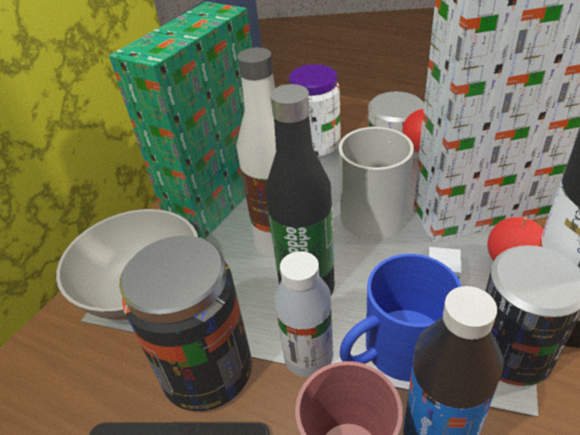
[request] Relative to the camera, is the can @ x=392, y=110 farther off than the box @ x=189, y=110?
[reply] yes
[request] Looking at this photo, is the mug @ x=374, y=188 or the jar @ x=321, y=105 farther from where the picture was taken?
[reply] the jar
[request] How far off is the point at x=478, y=139 from whoever took this picture? Roughly is fine.
[reply] 20 inches
